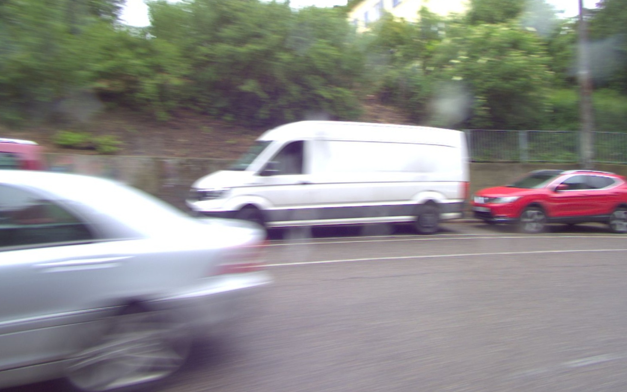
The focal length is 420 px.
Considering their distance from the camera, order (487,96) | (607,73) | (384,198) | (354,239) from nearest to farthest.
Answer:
(354,239), (384,198), (487,96), (607,73)

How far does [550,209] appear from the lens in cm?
1123

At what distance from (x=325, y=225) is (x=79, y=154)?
697 cm

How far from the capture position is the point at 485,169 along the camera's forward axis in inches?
618

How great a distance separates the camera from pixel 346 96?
1604 cm

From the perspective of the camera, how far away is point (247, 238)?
314cm

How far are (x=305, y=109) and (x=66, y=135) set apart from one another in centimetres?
798

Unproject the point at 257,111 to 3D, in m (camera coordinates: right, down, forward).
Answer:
(-2.06, -2.98, 15.24)

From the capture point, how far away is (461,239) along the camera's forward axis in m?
9.30

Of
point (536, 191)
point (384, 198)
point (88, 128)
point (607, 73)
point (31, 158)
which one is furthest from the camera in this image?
point (607, 73)

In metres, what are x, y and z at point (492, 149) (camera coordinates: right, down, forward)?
(7.09, -1.80, 17.11)

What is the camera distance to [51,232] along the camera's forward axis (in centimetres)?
246

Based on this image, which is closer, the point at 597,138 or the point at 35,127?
the point at 35,127

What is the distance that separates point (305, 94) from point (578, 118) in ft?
33.6

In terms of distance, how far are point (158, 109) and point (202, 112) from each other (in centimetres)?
186

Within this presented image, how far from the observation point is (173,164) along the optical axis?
12.3 meters

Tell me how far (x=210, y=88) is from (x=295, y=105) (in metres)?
3.18

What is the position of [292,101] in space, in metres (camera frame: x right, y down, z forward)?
(-0.78, -3.35, 15.41)

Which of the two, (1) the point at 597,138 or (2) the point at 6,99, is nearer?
(2) the point at 6,99

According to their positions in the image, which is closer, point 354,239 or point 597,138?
point 354,239

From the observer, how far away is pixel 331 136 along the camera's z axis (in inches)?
366

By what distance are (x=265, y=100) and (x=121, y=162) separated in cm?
545

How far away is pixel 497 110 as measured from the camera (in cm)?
1586
